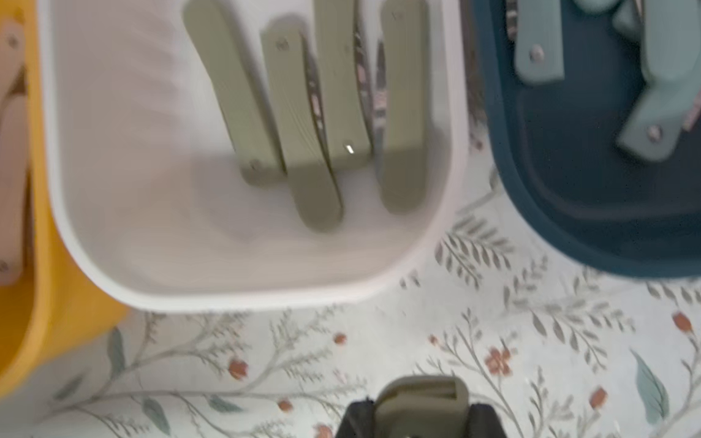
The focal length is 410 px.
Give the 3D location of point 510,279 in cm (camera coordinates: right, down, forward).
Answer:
(7.9, 2.7, 19.3)

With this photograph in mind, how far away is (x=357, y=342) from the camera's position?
218 millimetres

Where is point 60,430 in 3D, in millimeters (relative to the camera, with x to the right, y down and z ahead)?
(-161, 112, 275)

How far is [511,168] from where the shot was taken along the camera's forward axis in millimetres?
127

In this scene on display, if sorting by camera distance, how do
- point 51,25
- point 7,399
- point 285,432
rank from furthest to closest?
point 7,399
point 285,432
point 51,25

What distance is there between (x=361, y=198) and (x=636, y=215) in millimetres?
131

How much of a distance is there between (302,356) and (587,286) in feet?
0.487

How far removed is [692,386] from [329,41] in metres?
0.229

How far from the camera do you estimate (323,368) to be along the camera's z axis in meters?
0.224

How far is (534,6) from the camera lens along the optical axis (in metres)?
0.170

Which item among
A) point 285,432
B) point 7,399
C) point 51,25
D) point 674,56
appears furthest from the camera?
point 7,399

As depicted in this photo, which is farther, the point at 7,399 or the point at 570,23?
the point at 7,399

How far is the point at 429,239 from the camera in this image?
138 millimetres

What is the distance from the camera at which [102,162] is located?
7.74 inches

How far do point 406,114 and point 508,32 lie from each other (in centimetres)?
5.9

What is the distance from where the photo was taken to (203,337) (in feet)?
0.804

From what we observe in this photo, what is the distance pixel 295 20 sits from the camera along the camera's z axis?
0.715 feet

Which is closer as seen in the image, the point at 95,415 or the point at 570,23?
the point at 570,23

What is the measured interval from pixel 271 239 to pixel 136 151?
7.2cm

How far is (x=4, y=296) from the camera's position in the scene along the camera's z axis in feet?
0.912

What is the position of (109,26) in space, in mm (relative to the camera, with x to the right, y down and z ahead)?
(-107, -82, 204)

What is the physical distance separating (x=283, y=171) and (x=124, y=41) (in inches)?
3.58

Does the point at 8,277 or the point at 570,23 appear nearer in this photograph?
the point at 570,23
